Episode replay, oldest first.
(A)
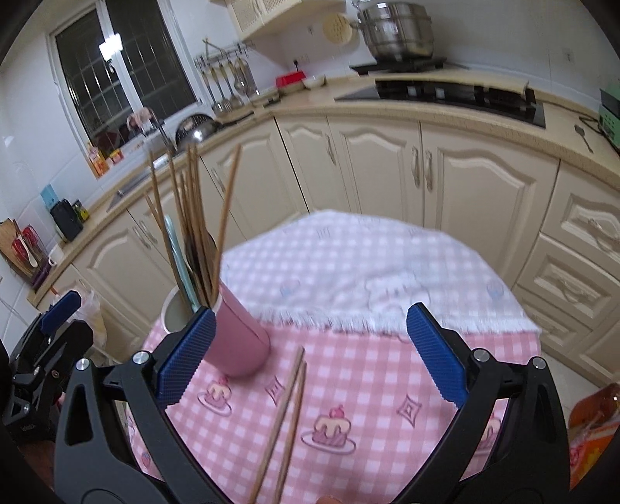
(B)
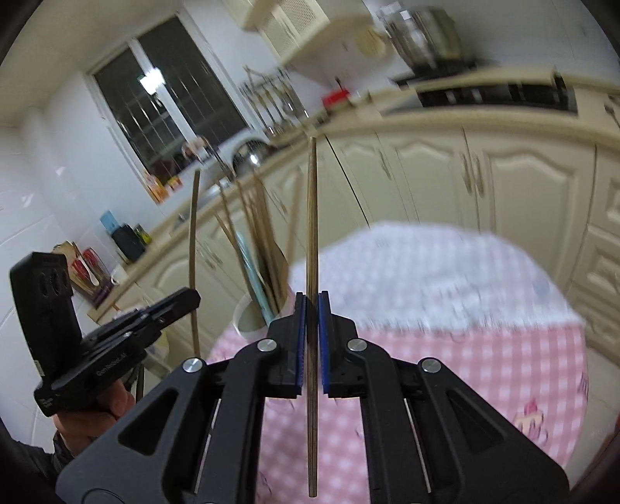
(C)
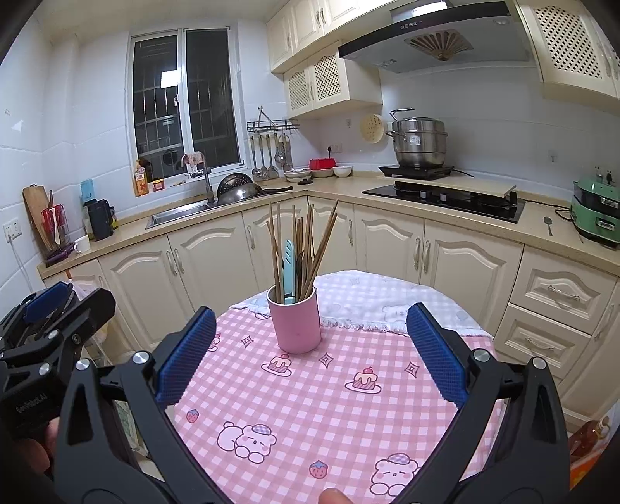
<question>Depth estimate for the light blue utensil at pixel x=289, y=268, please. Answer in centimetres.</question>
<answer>About 40.9 centimeters</answer>
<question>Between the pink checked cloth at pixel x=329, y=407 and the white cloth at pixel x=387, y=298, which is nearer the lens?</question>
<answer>The pink checked cloth</answer>
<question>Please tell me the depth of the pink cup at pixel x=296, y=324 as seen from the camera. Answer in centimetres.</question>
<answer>About 36.3 centimeters</answer>
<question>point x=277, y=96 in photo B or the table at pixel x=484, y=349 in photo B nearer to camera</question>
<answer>The table at pixel x=484, y=349 in photo B</answer>
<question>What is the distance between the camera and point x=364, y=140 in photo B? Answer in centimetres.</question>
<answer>About 97.6 centimeters</answer>
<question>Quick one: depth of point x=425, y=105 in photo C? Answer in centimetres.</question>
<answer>About 117.6 centimeters</answer>
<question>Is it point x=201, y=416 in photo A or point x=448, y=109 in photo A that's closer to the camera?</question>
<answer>Point x=201, y=416 in photo A</answer>
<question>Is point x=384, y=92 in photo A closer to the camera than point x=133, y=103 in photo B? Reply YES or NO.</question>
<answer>YES</answer>
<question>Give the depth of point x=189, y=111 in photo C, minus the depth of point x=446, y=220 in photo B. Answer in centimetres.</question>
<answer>62.8 centimeters</answer>
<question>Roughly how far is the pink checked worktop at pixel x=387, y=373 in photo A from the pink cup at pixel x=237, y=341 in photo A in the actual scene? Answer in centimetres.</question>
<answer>About 15.7 centimeters</answer>
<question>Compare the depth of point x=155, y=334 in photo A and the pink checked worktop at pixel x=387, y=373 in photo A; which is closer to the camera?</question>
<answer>The pink checked worktop at pixel x=387, y=373 in photo A</answer>
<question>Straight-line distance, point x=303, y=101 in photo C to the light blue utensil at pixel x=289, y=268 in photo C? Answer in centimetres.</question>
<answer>About 163.8 centimeters</answer>
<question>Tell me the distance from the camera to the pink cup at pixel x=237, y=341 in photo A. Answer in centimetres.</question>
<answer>About 21.8 centimeters</answer>
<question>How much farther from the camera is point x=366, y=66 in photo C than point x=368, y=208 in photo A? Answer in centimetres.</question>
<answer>22.9 centimeters</answer>
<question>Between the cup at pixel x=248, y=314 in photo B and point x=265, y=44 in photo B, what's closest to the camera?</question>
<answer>The cup at pixel x=248, y=314 in photo B</answer>
